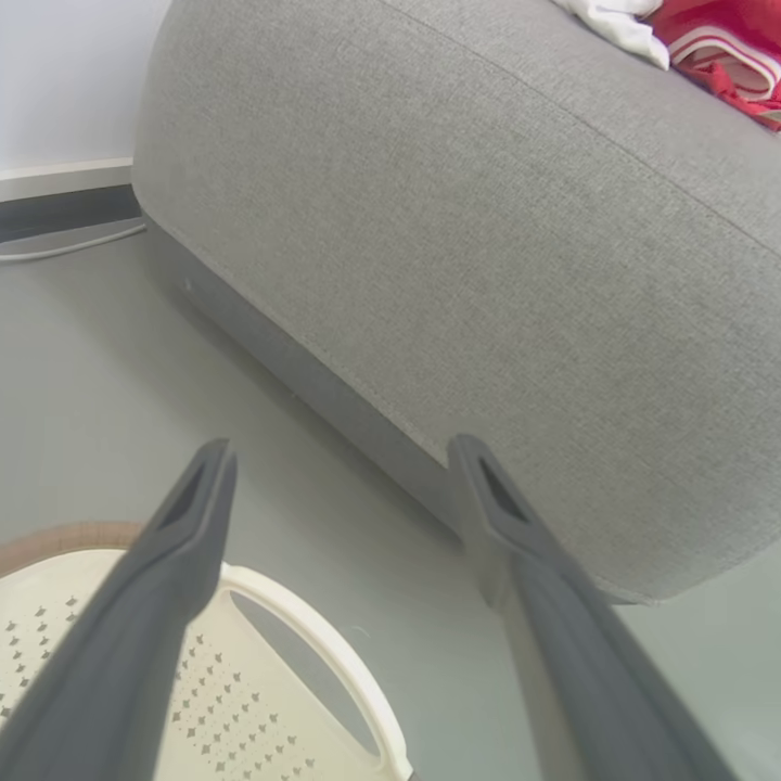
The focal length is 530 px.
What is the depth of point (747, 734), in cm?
48.7
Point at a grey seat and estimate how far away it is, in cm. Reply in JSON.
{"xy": [526, 240], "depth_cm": 30.0}
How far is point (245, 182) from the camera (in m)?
0.390
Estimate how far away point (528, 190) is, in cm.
29.4
